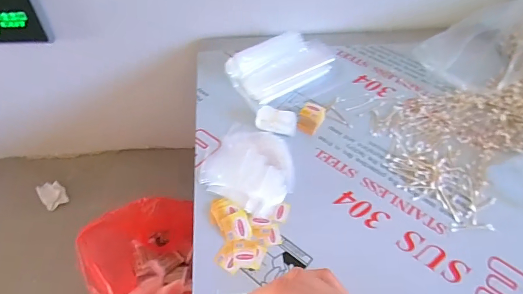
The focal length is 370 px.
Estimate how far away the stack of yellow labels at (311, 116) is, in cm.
78.3
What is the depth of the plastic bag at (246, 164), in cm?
71.3
